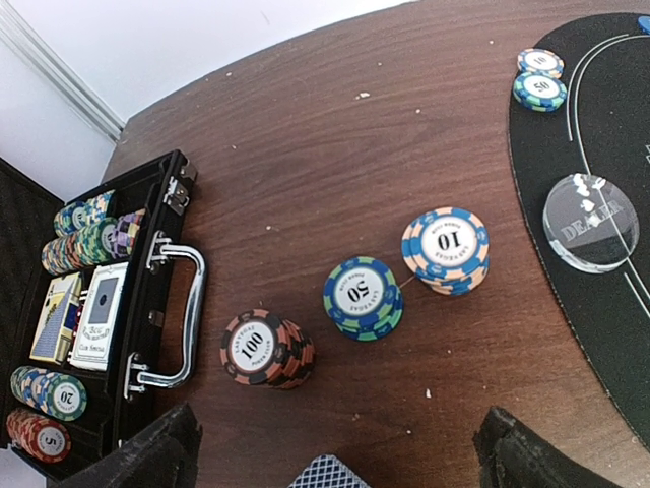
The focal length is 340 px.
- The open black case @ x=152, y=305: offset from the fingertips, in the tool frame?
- 13.6 centimetres to the left, 4.2 centimetres down, 12.6 centimetres forward.
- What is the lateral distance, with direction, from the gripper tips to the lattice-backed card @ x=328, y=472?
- 0.4 centimetres to the left.
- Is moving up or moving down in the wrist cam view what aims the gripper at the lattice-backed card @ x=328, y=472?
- Down.
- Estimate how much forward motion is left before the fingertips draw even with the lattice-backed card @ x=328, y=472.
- 2.2 centimetres.
